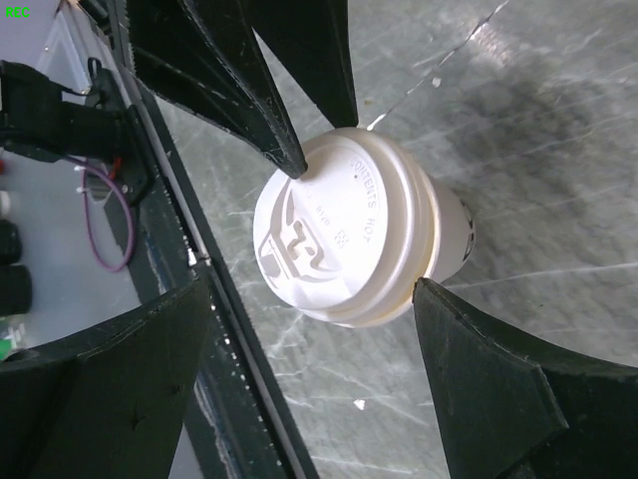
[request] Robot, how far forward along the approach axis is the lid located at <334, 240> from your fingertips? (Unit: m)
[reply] around 0.024 meters
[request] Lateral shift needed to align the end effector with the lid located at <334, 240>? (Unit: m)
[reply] right 0.009 meters
